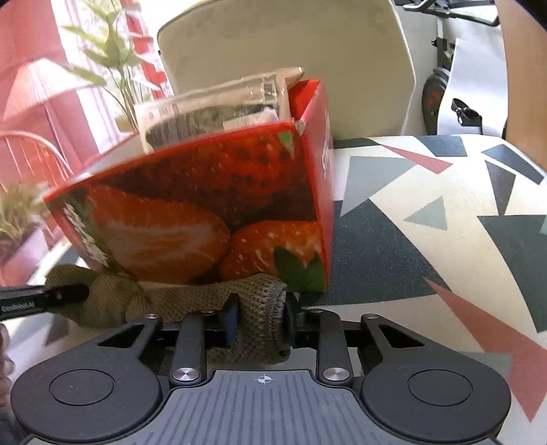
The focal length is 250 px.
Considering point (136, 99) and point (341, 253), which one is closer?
point (341, 253)

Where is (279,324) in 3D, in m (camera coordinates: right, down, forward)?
(0.009, 0.041, 0.119)

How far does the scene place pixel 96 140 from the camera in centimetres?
54.6

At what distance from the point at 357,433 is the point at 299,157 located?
0.379 feet

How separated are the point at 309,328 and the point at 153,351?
0.056 m

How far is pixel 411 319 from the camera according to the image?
0.147m

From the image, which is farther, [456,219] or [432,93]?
[432,93]

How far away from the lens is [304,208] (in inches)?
5.58

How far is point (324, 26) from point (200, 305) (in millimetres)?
398

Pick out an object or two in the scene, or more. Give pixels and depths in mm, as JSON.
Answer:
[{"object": "box", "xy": [205, 212], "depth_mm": 161}, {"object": "beige chair", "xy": [291, 55], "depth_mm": 320}]

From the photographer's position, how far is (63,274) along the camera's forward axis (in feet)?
0.699

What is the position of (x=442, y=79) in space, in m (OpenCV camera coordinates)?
(0.920, -0.810, 0.844)

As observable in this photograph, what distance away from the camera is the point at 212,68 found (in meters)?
0.362

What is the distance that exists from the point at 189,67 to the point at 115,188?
33.4 cm

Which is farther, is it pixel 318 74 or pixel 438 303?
pixel 318 74

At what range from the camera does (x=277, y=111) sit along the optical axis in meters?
0.280

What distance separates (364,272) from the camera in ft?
0.633

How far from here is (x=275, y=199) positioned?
142mm
